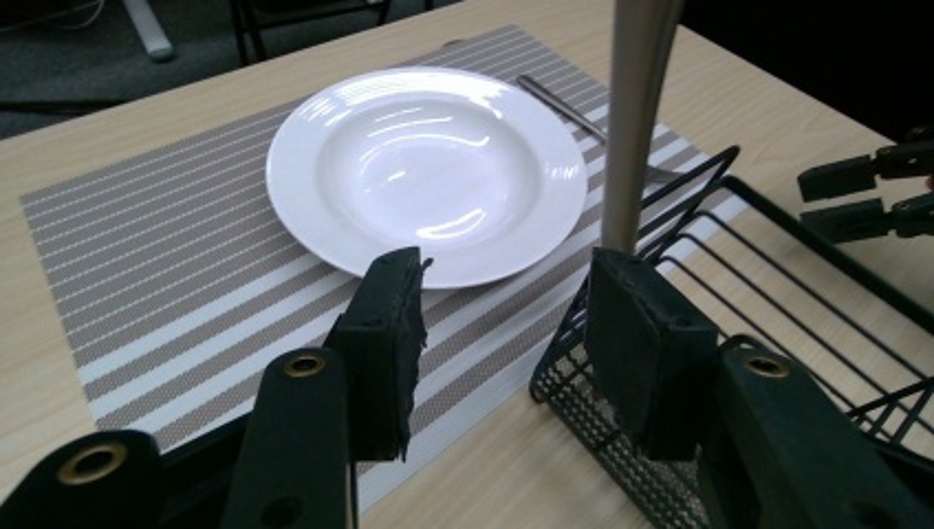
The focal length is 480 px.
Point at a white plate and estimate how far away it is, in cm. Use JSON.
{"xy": [426, 159], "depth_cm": 35.8}
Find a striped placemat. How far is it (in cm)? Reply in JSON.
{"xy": [192, 292], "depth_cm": 28.4}
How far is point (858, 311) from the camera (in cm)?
31.7
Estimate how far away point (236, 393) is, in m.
0.252
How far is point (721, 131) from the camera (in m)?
0.425
